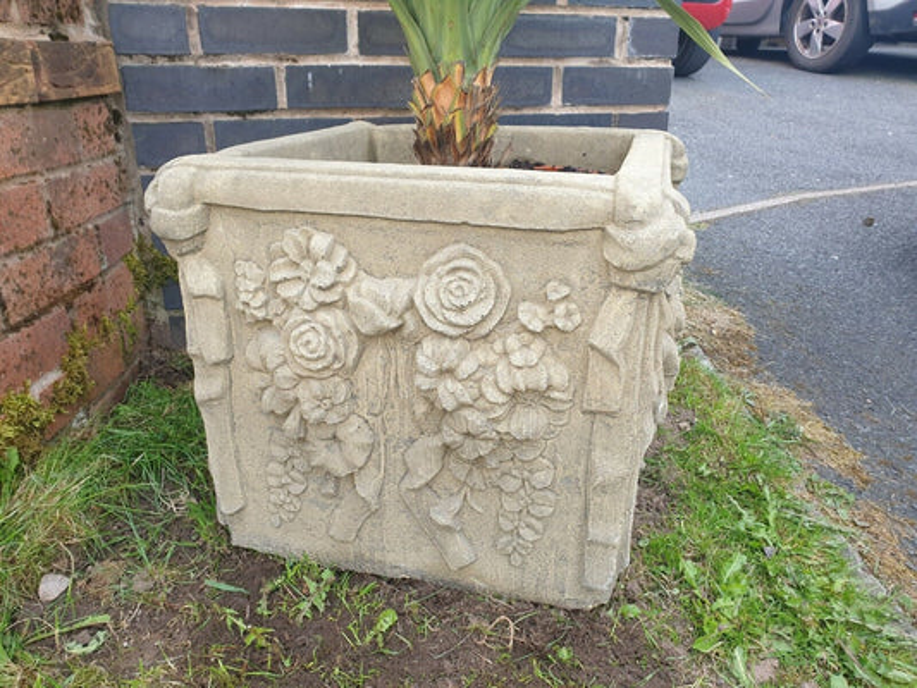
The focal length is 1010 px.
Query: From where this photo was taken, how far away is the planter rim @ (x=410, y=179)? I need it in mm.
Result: 892 mm
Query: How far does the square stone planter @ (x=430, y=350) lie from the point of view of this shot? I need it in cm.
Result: 92.7 cm
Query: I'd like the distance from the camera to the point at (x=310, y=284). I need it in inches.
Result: 37.0 in
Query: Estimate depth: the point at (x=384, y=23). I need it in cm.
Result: 133.6 cm
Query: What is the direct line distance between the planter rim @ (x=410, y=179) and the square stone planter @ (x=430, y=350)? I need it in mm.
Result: 155 mm
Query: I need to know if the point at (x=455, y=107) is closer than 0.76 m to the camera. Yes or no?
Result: no
